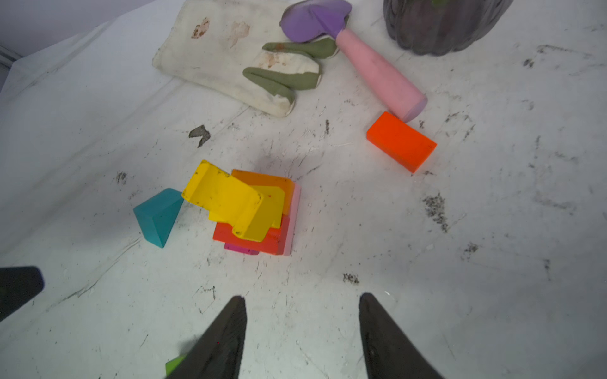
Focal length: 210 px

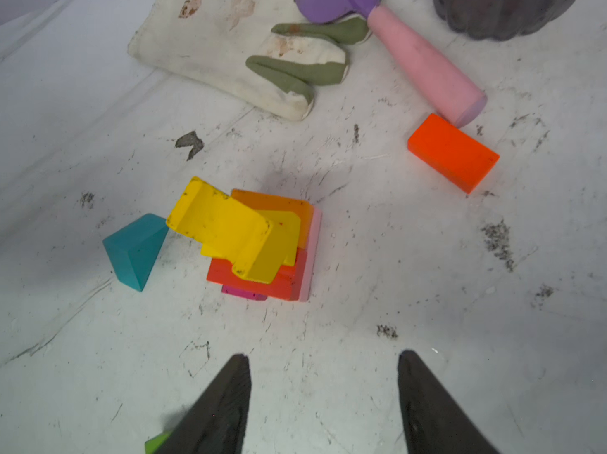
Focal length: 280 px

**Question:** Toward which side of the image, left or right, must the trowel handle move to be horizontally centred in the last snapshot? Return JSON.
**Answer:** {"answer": "left"}

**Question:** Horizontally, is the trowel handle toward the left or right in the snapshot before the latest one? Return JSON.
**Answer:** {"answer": "right"}

